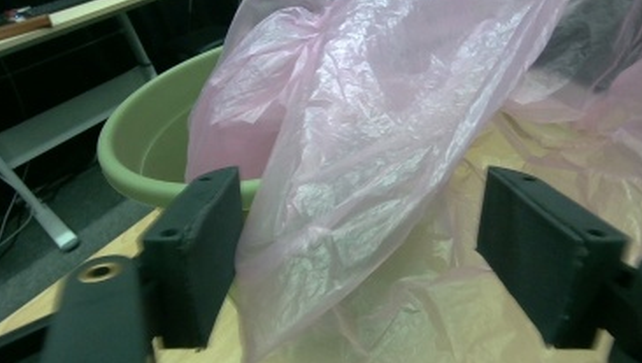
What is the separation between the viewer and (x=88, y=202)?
69.43 inches

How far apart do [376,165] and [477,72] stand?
0.046m

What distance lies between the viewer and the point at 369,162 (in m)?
0.096

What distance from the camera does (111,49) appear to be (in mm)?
1896

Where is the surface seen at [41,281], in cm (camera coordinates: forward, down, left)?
(141.4, 36.9, 103.1)

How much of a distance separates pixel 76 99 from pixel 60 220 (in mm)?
575

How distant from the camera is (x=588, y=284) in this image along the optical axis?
68 mm

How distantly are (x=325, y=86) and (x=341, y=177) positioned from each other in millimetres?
30

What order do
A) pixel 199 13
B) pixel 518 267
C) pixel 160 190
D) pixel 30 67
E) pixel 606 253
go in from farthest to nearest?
1. pixel 199 13
2. pixel 30 67
3. pixel 160 190
4. pixel 518 267
5. pixel 606 253

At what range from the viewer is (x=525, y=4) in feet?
0.415

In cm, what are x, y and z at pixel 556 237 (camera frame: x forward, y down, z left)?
(7.3, 1.1, -4.7)

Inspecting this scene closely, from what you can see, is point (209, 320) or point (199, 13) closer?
point (209, 320)

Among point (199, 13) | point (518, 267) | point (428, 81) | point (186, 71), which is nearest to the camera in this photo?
point (518, 267)

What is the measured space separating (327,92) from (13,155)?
79.03 inches

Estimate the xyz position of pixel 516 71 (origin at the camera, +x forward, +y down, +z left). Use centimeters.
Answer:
(10.9, -3.2, -5.7)

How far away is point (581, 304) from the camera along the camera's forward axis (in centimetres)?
7.0

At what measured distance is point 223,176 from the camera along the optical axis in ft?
0.321

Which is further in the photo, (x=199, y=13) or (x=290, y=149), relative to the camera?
(x=199, y=13)

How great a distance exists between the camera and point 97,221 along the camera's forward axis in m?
1.639

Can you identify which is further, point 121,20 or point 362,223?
point 121,20

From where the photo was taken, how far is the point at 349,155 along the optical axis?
3.83 inches

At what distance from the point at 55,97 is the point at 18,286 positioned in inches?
34.83

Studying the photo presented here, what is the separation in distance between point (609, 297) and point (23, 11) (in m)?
1.938
